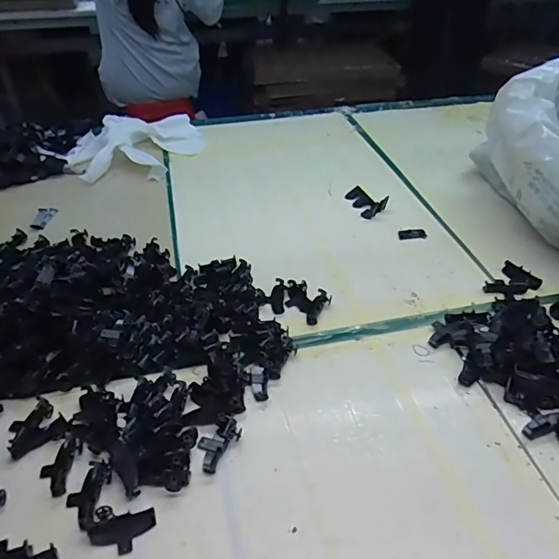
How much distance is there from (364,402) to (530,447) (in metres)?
0.127

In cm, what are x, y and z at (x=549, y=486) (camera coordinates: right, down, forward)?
(19.1, 14.7, 33.8)

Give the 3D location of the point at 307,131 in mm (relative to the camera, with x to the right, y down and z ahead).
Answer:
(49, -255, 827)

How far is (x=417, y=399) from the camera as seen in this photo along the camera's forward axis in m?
0.395

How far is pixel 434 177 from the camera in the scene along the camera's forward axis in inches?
32.99

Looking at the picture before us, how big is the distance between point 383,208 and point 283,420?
33.9cm

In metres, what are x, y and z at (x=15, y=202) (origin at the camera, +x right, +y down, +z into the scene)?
(-0.352, -0.102, 0.639)

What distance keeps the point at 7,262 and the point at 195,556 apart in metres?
0.388

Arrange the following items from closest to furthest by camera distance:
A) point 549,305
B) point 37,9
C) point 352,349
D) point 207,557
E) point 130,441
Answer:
1. point 207,557
2. point 130,441
3. point 352,349
4. point 549,305
5. point 37,9

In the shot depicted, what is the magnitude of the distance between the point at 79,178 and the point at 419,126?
0.589 metres

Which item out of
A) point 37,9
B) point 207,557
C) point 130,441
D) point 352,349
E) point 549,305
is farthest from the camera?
point 37,9

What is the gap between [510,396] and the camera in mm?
396

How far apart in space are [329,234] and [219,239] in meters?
0.133

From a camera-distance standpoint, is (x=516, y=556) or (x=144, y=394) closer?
(x=516, y=556)

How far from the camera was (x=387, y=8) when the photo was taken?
2475 millimetres

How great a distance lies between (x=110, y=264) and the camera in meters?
0.511

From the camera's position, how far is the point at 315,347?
439 mm

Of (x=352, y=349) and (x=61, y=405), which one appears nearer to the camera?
(x=61, y=405)

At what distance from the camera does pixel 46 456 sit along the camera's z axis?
0.352 metres

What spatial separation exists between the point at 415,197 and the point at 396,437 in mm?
380

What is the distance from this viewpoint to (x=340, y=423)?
0.377m

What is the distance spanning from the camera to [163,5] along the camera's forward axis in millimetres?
1822

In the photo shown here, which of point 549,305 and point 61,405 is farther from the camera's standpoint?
point 549,305
